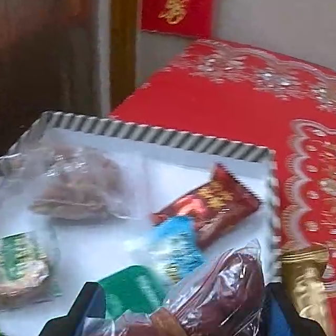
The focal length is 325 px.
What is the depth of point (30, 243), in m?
0.201
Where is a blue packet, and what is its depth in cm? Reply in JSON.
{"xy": [177, 248], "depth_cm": 20.6}
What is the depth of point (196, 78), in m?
0.472
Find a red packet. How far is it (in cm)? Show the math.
Pixel: (209, 203)
Edges: (190, 191), (224, 234)
Span in pixels = √((224 − 190)² + (234 − 191)²) = 55 px
Real span ≈ 4.2 cm
Distance from the camera = focal length × real span ÷ span in pixels = 325 × 4.2 ÷ 55 = 24.8 cm
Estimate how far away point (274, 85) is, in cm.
49.2
